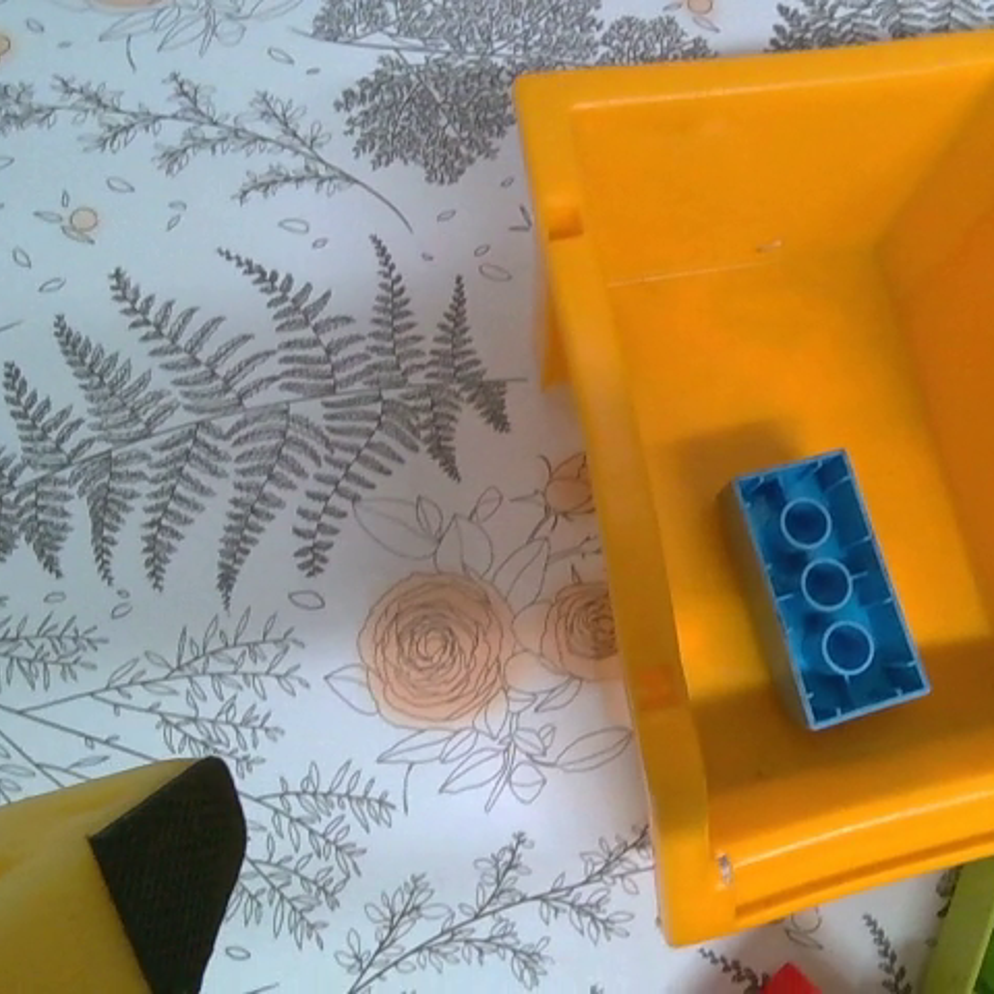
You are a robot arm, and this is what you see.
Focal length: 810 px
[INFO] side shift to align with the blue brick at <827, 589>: 5.2 cm to the right.
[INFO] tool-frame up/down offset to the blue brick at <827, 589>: 3.8 cm down.
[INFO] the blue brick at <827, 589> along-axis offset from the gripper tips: 10.5 cm.
